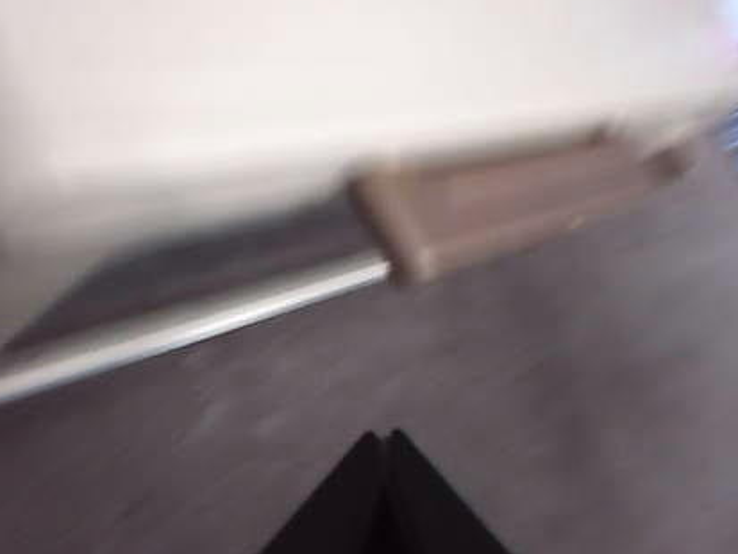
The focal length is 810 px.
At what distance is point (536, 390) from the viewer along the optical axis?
0.492 m

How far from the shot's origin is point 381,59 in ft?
0.541

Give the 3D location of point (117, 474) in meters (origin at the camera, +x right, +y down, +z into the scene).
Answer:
(-0.095, 0.074, 0.311)

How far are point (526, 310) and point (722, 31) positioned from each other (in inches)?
9.77

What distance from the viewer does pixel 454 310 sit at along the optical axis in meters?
0.474

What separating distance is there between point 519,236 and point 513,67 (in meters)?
0.042

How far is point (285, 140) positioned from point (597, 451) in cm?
41.6

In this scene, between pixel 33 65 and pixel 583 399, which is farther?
pixel 583 399

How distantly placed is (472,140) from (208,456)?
20.3cm

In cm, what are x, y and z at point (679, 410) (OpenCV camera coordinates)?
(22.5, 9.6, 58.7)

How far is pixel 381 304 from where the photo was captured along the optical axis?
1.433 ft

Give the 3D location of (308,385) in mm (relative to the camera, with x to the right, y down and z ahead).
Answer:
(-29, 51, 383)

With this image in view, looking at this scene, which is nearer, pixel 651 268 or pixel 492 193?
pixel 492 193

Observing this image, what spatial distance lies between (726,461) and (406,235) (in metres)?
0.518

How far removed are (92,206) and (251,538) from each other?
237mm

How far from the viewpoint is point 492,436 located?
451mm

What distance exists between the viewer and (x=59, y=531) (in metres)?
0.290

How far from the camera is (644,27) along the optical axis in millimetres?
253

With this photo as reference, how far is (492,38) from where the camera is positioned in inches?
7.65

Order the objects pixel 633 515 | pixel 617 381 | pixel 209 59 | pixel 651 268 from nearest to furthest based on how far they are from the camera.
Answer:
pixel 209 59, pixel 633 515, pixel 617 381, pixel 651 268

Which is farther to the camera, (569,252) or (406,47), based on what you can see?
(569,252)

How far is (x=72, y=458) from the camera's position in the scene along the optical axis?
30.3 cm

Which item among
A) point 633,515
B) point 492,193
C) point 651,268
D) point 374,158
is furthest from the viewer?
point 651,268
